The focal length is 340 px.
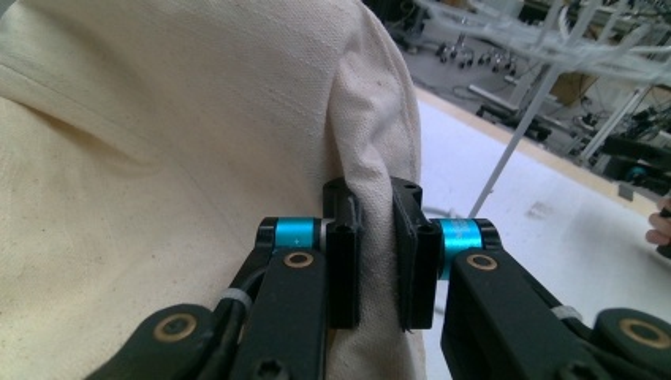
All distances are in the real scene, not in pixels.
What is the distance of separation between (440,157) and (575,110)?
123.42 inches

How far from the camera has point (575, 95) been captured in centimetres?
296.0

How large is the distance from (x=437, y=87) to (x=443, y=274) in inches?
117.22

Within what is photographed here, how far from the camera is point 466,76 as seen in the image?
3190mm

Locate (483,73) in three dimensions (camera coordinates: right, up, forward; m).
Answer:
(1.465, 1.154, 3.391)

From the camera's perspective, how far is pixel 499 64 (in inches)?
142.04

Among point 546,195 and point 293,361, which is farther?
point 546,195

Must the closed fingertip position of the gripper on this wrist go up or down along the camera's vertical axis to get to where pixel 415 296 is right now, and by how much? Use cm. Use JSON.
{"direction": "down", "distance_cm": 1.8}

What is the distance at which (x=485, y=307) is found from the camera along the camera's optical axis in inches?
2.35

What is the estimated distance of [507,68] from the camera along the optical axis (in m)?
3.552

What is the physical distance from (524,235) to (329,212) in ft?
1.212

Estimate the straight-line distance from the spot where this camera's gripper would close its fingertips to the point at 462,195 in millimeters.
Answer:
351

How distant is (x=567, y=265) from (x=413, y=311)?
0.370m

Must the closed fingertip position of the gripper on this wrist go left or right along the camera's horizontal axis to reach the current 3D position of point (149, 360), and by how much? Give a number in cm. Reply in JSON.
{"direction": "left", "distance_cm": 3.7}

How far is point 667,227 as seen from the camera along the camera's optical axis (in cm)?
38.9

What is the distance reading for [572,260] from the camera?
375 millimetres

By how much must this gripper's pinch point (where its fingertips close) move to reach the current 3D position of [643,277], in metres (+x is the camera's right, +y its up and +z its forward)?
(0.332, -0.090, 0.265)

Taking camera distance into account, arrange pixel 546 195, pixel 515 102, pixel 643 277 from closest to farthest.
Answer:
pixel 643 277, pixel 546 195, pixel 515 102

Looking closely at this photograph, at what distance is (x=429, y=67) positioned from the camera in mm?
3201

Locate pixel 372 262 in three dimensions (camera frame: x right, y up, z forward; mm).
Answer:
(10, -19, 90)

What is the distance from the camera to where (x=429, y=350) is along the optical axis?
0.259m

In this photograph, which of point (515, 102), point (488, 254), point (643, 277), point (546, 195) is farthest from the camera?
point (515, 102)

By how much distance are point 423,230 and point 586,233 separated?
450mm

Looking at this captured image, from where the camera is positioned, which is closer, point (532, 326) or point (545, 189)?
point (532, 326)

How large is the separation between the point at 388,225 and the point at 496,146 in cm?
54.1

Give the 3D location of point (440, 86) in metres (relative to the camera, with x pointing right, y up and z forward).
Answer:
(0.874, 0.864, 2.855)

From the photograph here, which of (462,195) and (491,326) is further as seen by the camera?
(462,195)
